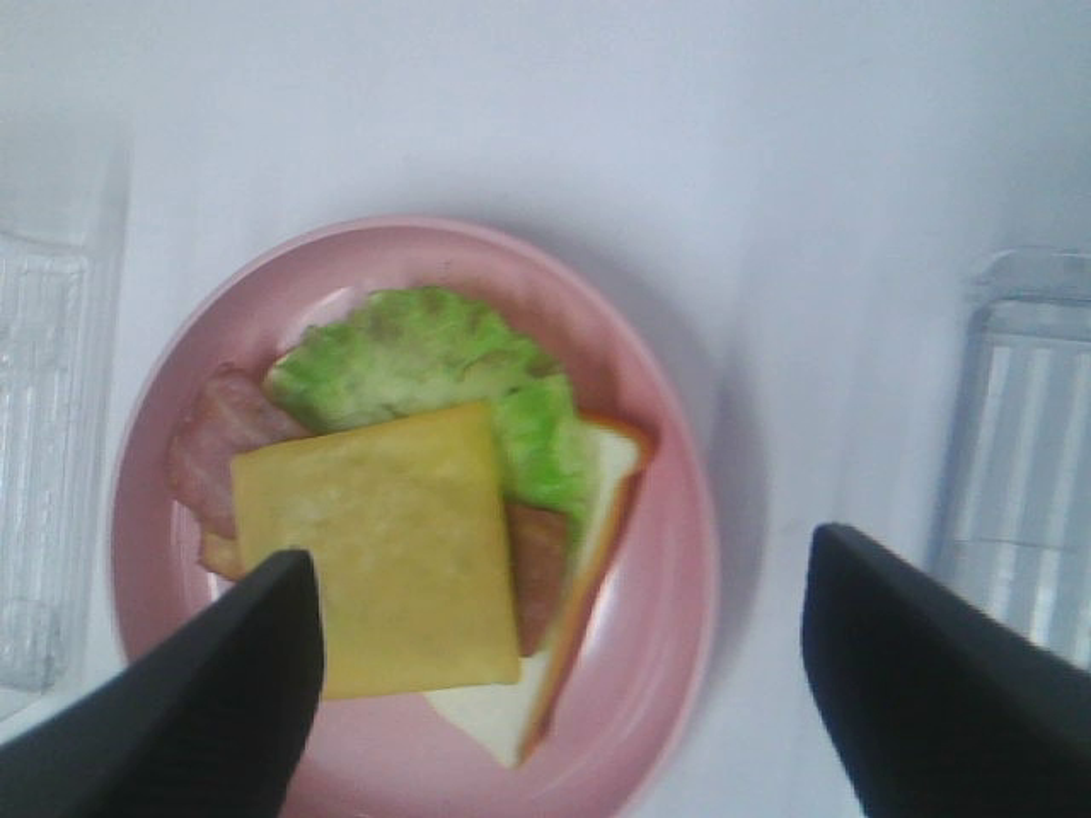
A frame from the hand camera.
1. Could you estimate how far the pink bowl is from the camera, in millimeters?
~264 mm
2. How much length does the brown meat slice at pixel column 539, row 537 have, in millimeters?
~35 mm
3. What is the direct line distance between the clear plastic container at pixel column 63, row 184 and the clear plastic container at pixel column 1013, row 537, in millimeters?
~348 mm
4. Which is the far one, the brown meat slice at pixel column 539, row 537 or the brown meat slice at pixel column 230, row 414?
the brown meat slice at pixel column 230, row 414
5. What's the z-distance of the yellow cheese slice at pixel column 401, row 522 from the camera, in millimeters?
~254 mm
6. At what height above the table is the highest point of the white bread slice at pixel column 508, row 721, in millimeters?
~27 mm
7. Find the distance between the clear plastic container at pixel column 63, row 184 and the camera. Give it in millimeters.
~329 mm
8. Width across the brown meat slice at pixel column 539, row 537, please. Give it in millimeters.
~15 mm
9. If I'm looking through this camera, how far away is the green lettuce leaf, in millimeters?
~262 mm
